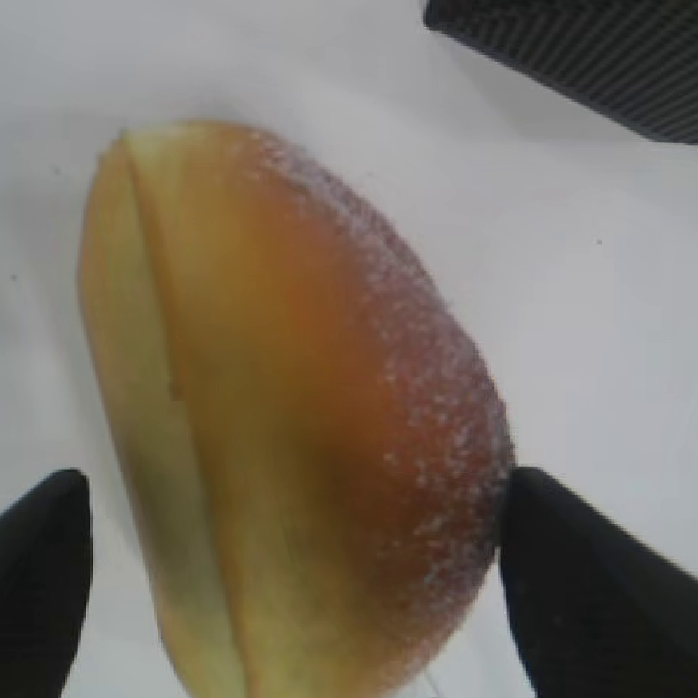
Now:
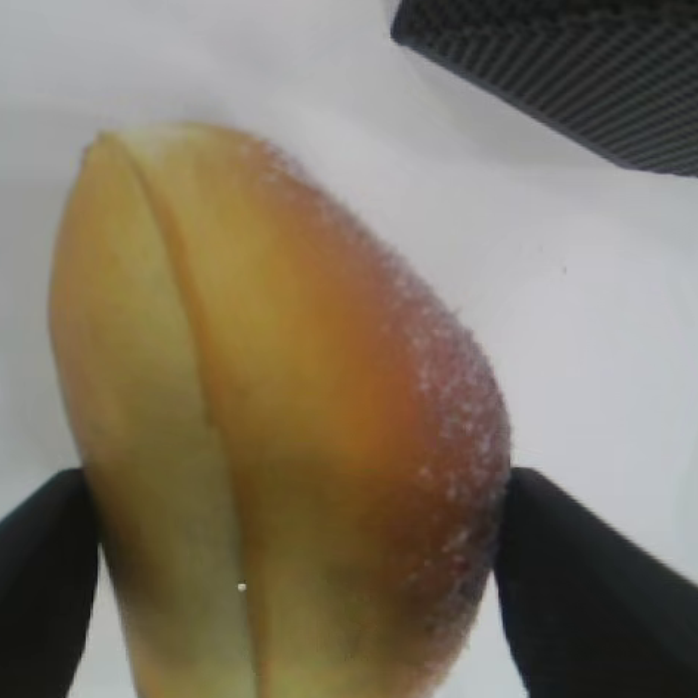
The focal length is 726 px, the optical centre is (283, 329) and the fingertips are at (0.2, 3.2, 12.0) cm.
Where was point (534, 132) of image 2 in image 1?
[566, 108]
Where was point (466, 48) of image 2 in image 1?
[495, 29]
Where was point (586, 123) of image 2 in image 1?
[615, 97]
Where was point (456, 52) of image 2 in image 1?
[486, 34]
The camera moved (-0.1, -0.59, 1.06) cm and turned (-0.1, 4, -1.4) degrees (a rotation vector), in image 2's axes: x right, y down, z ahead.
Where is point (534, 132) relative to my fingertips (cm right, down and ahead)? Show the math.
In image 1: (566, 108)
Lens distortion: small
With the camera's turn undone = (566, 108) rotated by (0.1, -4, 1.4) degrees = (514, 118)
Disparity in x = 514 − 534 = -20 px
Pixels from centre = 514 − 283 = 231 px
Depth = (focal length × move right − pixels from centre × move ahead) / disparity = (726 × (-0.1) − 231 × 1.06) / (-20) = (-72.6 − 244.86) / (-20) = -317.46 / (-20) = 15.9 cm
Right of the camera = (x − centre x) × depth / focal length = (534 − 283) × 15.9 / 726 = 5.5 cm
Down from the camera = (y − centre y) × depth / focal length = (132 − 329) × 15.9 / 726 = -4.3 cm
From the fingertips = (right, down, depth) − fingertips = (5.5, -4.3, 15.9) − (0.2, 3.2, 12.0) = (5.3, -7.5, 3.9) cm
Is that point where the fingertips would close? no
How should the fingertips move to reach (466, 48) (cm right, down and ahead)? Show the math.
In image 1: (495, 29)
Lens distortion: small
With the camera's turn undone = (495, 29) rotated by (0.1, -4, 1.4) degrees = (448, 37)
Disparity in x = 448 − 466 = -18 px
Pixels from centre = 448 − 283 = 165 px
Depth = (focal length × move right − pixels from centre × move ahead) / disparity = (726 × (-0.1) − 165 × 1.06) / (-18) = (-72.6 − 174.9) / (-18) = -247.5 / (-18) = 13.8 cm
Right of the camera = (x − centre x) × depth / focal length = (466 − 283) × 13.8 / 726 = 3.5 cm
Down from the camera = (y − centre y) × depth / focal length = (48 − 329) × 13.8 / 726 = -5.3 cm
From the fingertips = (right, down, depth) − fingertips = (3.5, -5.3, 13.8) − (0.2, 3.2, 12.0) = (3.3, -8.5, 1.8) cm
Is that point where the fingertips would close? no
